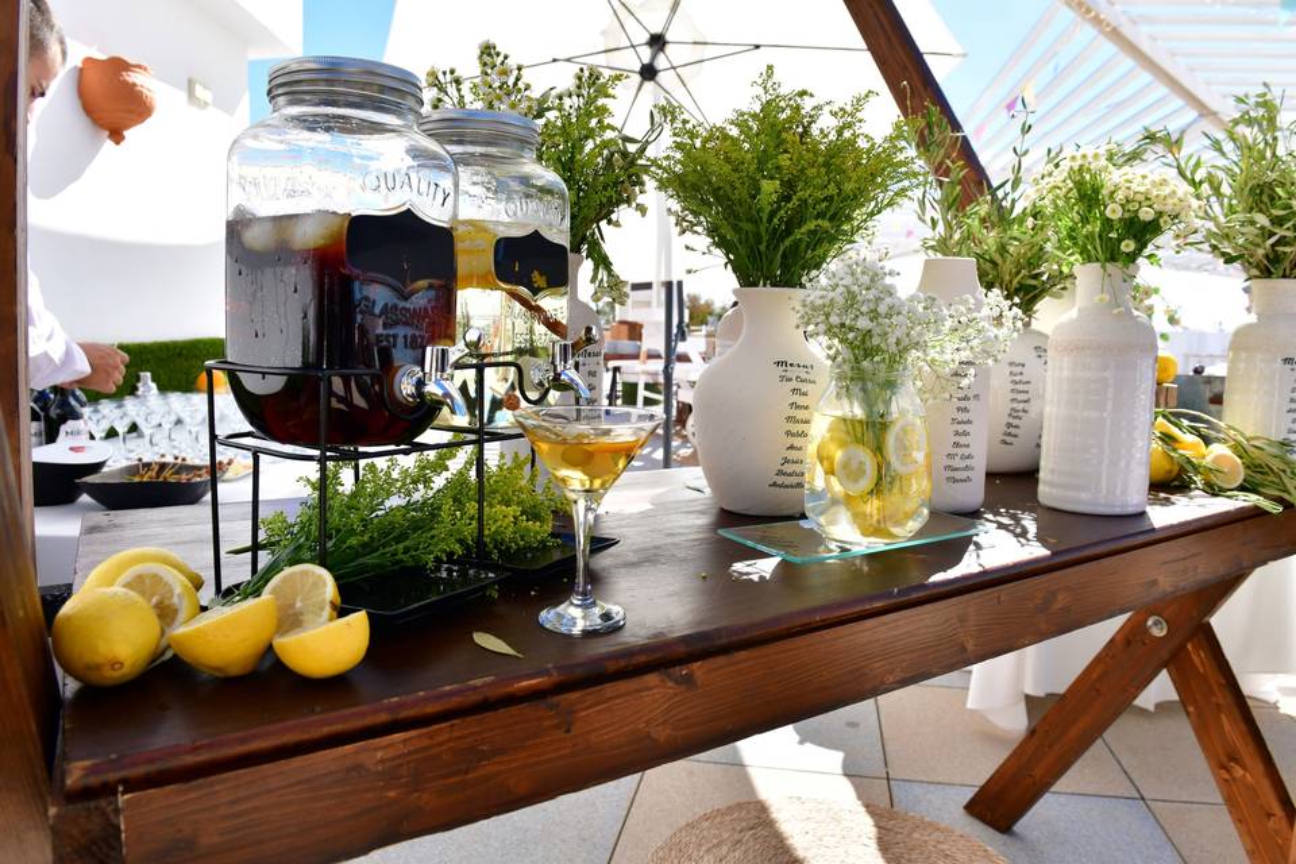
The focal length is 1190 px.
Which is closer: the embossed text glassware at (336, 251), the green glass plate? the embossed text glassware
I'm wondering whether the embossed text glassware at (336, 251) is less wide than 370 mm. yes
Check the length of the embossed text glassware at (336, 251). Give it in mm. 289 mm
